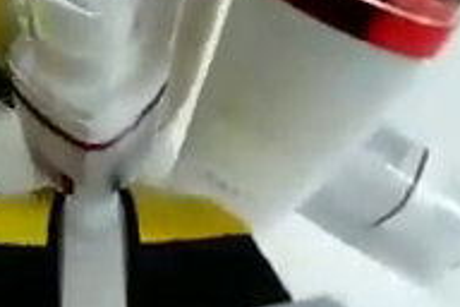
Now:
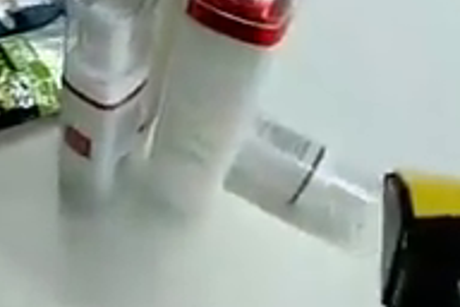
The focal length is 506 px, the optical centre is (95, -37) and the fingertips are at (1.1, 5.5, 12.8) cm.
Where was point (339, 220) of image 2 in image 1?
[435, 253]
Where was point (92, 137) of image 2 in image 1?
[72, 178]
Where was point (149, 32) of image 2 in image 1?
[171, 1]
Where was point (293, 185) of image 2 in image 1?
[383, 205]
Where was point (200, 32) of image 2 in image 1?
[275, 12]
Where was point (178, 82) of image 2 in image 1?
[226, 93]
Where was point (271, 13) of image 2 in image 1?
out of view
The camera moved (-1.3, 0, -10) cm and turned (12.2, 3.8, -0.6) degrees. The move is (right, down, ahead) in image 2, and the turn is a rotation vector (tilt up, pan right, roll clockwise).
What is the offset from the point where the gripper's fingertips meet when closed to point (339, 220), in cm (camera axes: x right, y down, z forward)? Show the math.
Match in image 1: (435, 253)
Lens distortion: too large to triangulate
Estimated depth ~ 21.8 cm
Right of the camera ~ 12.8 cm
Down from the camera ~ 13.5 cm
From the fingertips = (right, down, depth) - fingertips = (12.8, 13.5, 21.8) - (1.1, 5.5, 12.8) = (11.7, 8.0, 9.0) cm
Would closing now pinch that exact spot? no
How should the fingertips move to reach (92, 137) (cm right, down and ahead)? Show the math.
Match in image 1: (72, 178)
Lens distortion: large, but it mostly cancels out here
Without the rotation = (72, 178) rotated by (-12.2, -3.8, 0.6) degrees = (30, 322)
Parallax in y = 322 - 137 = 185 px
Pixels from centre = 322 - (-37) = 359 px
Depth = (focal length * move down - pixels from centre * move ahead) / parallax = (506 * 0 - 359 * (-10)) / 185 = (0 - (-3590)) / 185 = 3590 / 185 = 19.4 cm
Right of the camera ~ -0.1 cm
Down from the camera ~ 7.0 cm
From the fingertips = (right, down, depth) - fingertips = (-0.1, 7.0, 19.4) - (1.1, 5.5, 12.8) = (-1.2, 1.5, 6.6) cm
Would closing now pinch that exact spot? no
